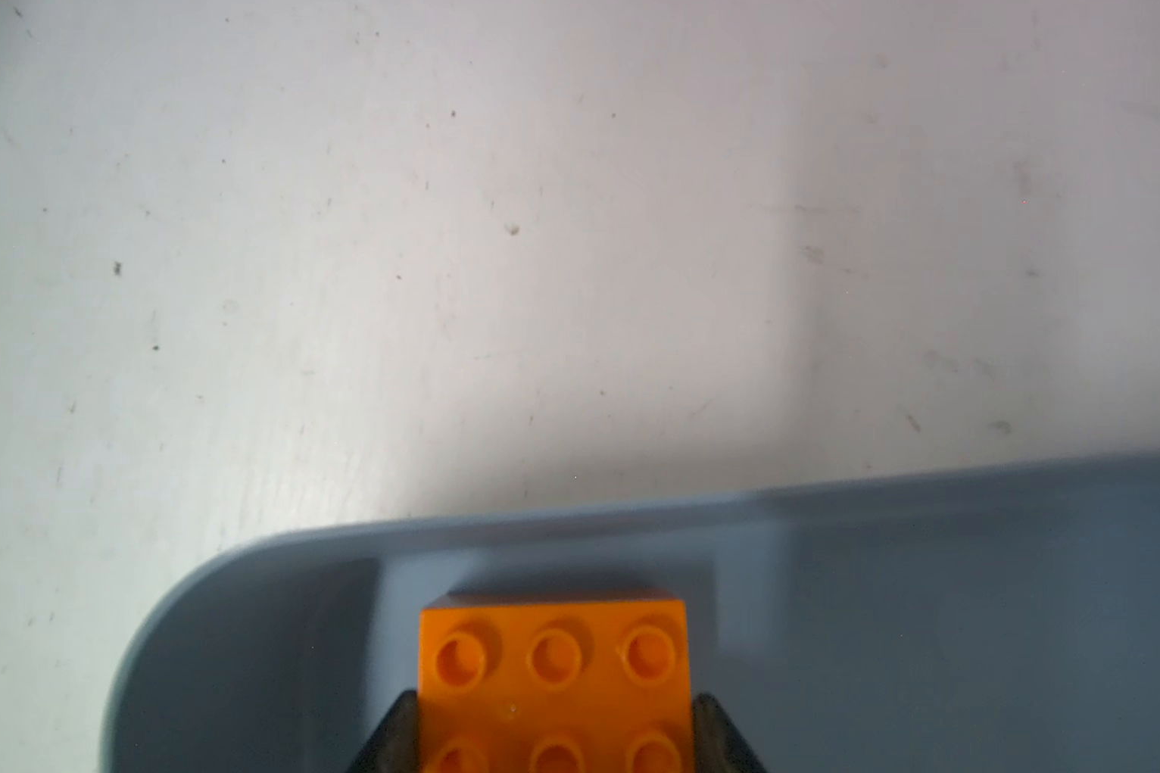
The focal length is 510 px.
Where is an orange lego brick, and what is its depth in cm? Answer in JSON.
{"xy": [553, 687], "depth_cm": 8.4}
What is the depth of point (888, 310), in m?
0.118
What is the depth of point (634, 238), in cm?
11.8
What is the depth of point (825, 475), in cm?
11.4
